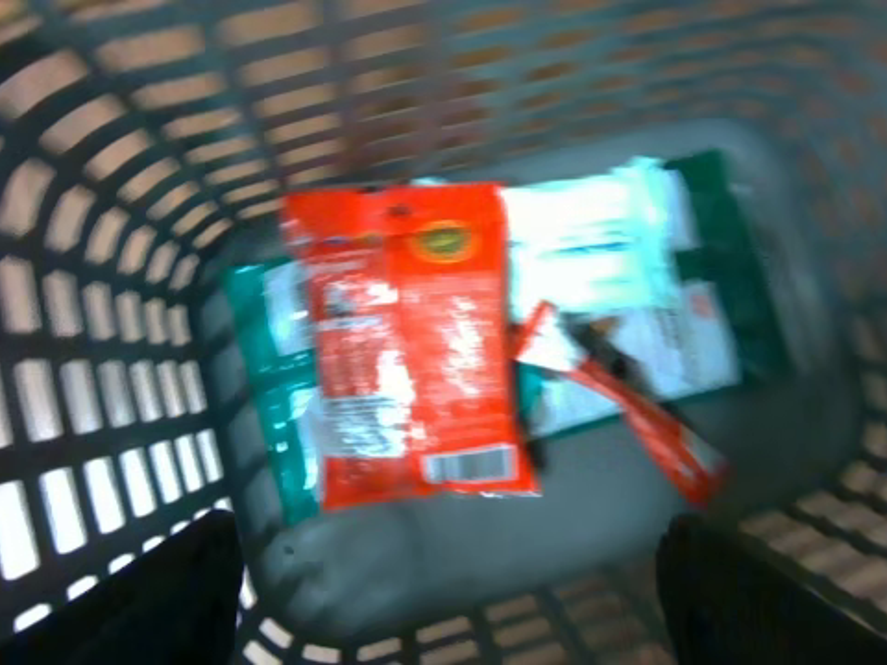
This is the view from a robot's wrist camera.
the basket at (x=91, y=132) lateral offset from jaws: left by 12 centimeters
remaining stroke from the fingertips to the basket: 14 centimeters
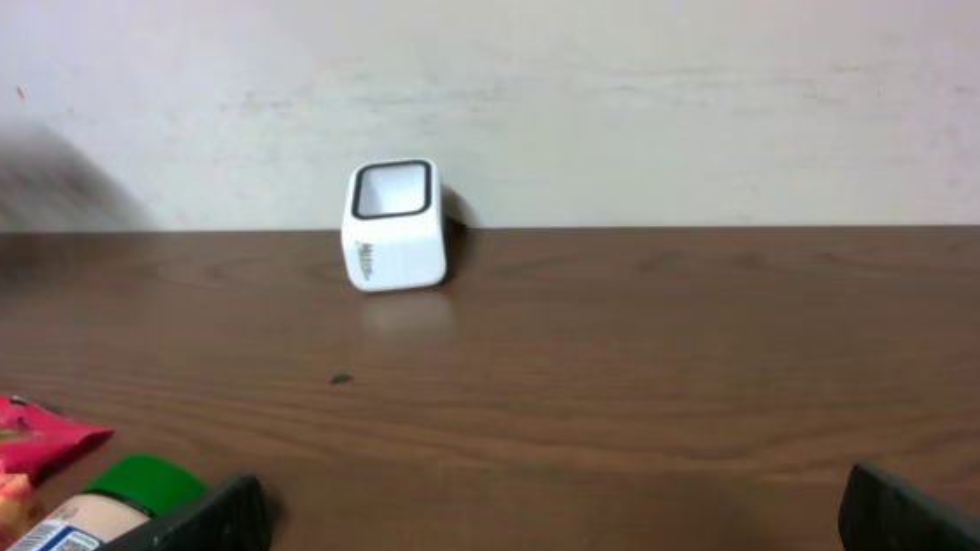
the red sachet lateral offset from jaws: left by 31 centimeters
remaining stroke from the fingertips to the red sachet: 21 centimeters
